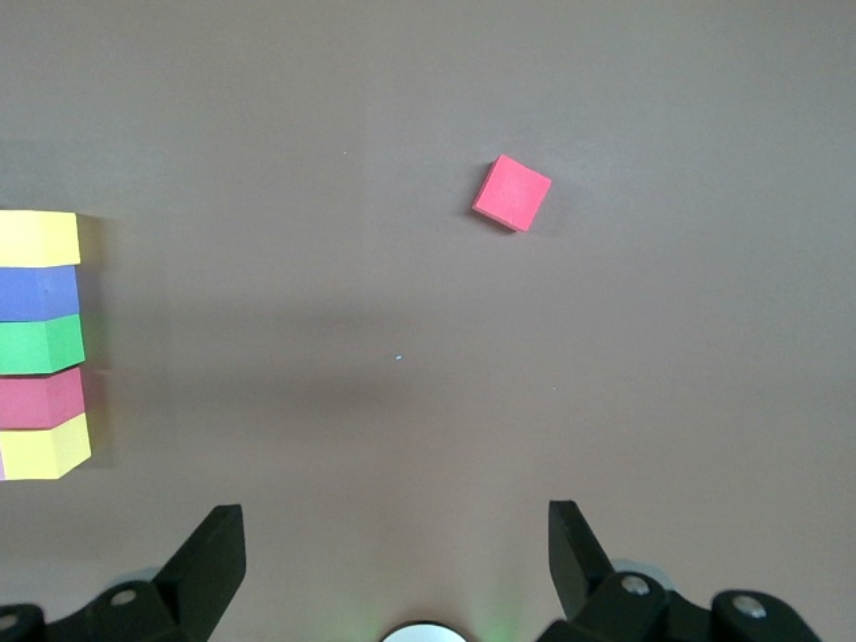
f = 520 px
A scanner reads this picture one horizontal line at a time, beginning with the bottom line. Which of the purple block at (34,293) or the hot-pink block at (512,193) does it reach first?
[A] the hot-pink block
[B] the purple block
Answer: [B]
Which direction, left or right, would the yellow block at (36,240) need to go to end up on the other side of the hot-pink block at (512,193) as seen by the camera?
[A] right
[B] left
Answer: [A]
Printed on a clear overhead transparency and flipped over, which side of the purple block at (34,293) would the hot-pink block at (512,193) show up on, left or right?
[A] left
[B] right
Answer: [A]
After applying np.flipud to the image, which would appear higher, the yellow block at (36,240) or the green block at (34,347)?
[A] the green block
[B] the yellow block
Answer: [A]
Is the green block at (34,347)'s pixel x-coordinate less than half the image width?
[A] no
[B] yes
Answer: [B]
